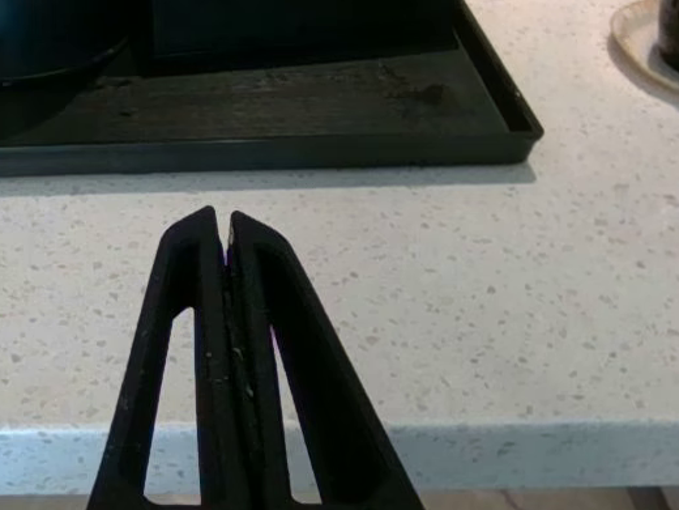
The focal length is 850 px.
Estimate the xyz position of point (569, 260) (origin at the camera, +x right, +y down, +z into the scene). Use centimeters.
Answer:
(8.8, 0.3, 36.4)

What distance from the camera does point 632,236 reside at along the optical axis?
1.250ft

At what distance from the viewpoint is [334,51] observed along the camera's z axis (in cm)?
46.5

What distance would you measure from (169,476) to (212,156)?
149 mm

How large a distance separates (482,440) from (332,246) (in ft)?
0.326

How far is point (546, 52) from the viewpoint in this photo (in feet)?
1.613

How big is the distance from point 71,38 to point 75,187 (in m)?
0.094

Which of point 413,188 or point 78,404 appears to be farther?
point 413,188

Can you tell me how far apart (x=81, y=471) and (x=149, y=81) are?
0.723 feet

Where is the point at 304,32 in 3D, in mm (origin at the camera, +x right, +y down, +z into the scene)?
(-21, -117, 460)

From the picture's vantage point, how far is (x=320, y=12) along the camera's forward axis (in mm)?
455

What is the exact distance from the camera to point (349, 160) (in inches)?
15.37

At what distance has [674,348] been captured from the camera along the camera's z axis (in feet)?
1.098

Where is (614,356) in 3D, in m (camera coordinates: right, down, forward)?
(0.094, 0.036, 0.328)

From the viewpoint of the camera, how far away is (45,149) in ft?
1.158

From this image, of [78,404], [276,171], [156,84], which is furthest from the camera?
[156,84]

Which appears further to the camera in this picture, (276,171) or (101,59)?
(101,59)

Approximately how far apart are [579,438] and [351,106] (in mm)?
194

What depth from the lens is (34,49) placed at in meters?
0.404

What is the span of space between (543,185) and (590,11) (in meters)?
0.179

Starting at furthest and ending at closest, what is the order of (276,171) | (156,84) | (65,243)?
1. (156,84)
2. (276,171)
3. (65,243)

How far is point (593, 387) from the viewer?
316 mm

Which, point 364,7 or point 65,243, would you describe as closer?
point 65,243
